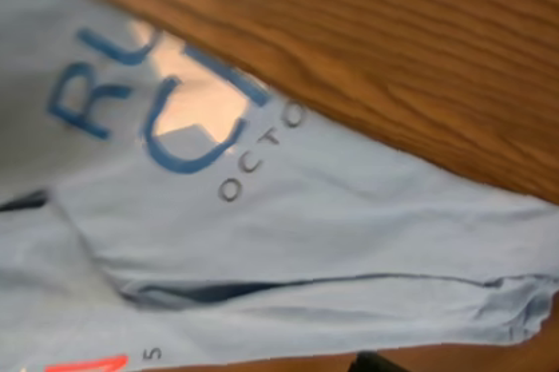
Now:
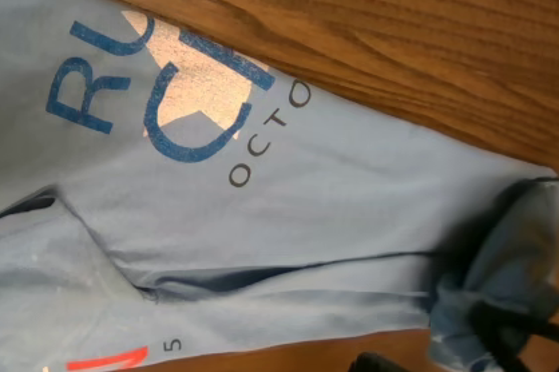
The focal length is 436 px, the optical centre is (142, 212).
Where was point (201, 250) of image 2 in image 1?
[187, 261]
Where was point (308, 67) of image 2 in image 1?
[305, 90]
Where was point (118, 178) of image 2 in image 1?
[111, 184]
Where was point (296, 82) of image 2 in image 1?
[292, 102]
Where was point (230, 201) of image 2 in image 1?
[219, 214]
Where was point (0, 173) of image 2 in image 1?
out of view
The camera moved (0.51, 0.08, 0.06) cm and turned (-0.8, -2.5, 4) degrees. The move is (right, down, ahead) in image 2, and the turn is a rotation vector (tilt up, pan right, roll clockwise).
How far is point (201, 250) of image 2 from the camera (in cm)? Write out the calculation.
Same point in image 1: (187, 261)
Lens distortion: small
Corrected for the turn = (187, 261) rotated by (0.8, 2.5, -4) degrees = (209, 251)
Parallax in x = 209 - 201 = 8 px, too small to triangulate
Estimated depth ≈ 27.2 cm
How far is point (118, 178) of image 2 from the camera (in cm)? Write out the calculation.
Same point in image 1: (111, 184)
Lens distortion: small
Corrected for the turn = (111, 184) rotated by (0.8, 2.5, -4) degrees = (128, 180)
Parallax in x = 128 - 118 = 10 px
Pixels from centre = 128 - 142 = -14 px
Depth = (focal length * move right - pixels from centre * move ahead) / parallax = (436 * 0.51 - (-14) * 0.06) / 10 = (222.36 - (-0.84)) / 10 = 223.2 / 10 = 22.3 cm
